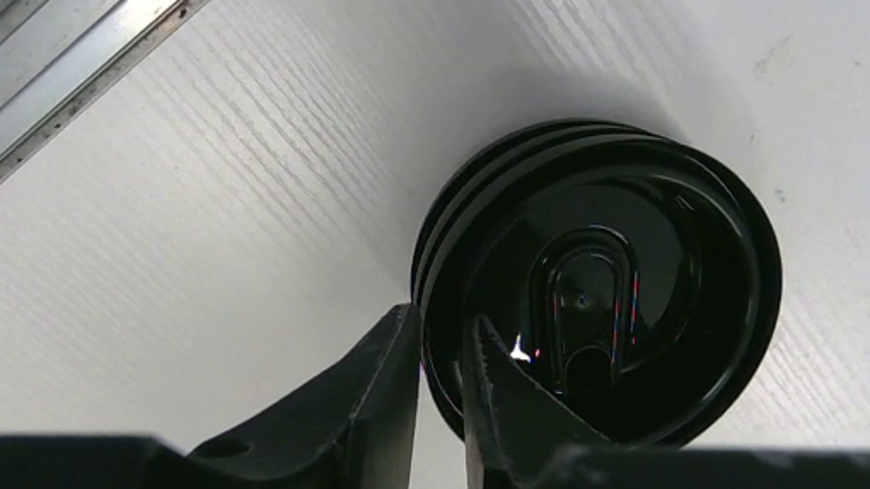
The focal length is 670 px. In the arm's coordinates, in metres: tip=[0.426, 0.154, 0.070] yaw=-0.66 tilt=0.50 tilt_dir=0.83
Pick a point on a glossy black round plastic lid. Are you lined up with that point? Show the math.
Glossy black round plastic lid: at (620, 258)
Where the gripper would land: (439, 324)
Error right in the picture ≈ 0.041 m
Error up in the picture ≈ 0.012 m
Picture right, in the arm's axes = (cos(yaw), sin(yaw)) = (cos(-0.66), sin(-0.66)) = (0.790, -0.613)
Picture up, in the arm's axes = (-sin(yaw), cos(yaw)) = (0.613, 0.790)
Move = error right × picture right + error up × picture up = 0.041 × (0.790, -0.613) + 0.012 × (0.613, 0.790) = (0.040, -0.016) m
New position = tip + move = (0.426, 0.154) + (0.040, -0.016) = (0.466, 0.138) m
Length of the move = √(0.040² + (-0.016)²) = 0.043 m
Lined up (within 0.02 m)? 0.043 ≥ 0.02, so no
